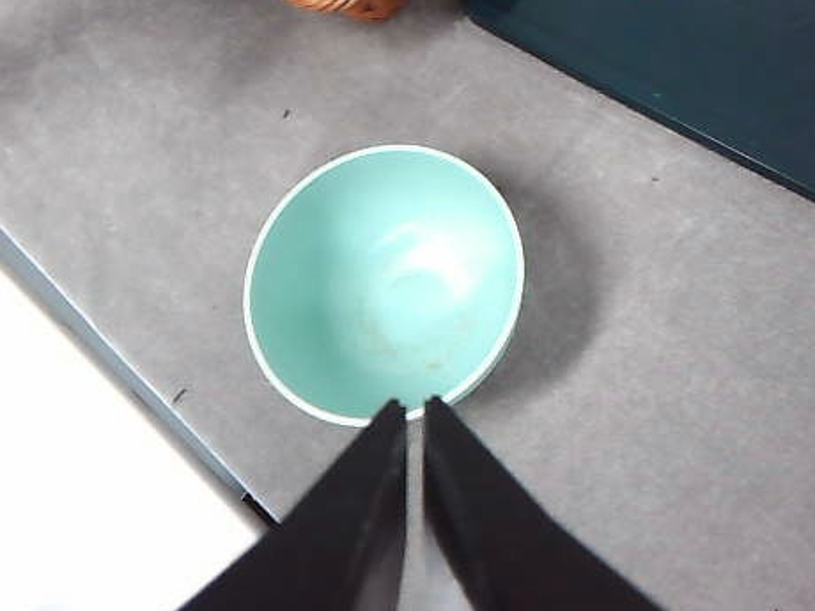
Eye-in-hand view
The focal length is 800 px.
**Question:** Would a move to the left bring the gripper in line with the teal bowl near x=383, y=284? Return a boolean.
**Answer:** true

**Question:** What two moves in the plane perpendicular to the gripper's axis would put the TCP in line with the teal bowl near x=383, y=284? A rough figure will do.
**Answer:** Move the gripper 14 mm to the left and 89 mm down.

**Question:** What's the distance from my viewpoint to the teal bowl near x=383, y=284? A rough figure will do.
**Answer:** It's roughly 382 mm from the lens.

